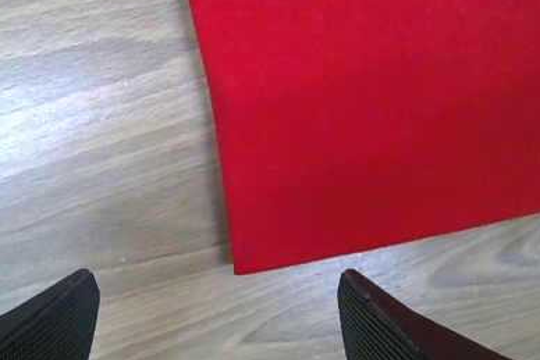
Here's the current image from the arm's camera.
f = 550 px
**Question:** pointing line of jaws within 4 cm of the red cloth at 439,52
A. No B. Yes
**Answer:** A

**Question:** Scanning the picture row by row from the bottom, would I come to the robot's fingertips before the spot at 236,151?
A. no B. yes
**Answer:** B

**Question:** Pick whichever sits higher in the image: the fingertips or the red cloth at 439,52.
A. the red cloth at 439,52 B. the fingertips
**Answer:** A

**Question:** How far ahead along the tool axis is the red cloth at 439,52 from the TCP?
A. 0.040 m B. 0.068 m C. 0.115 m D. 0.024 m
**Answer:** C

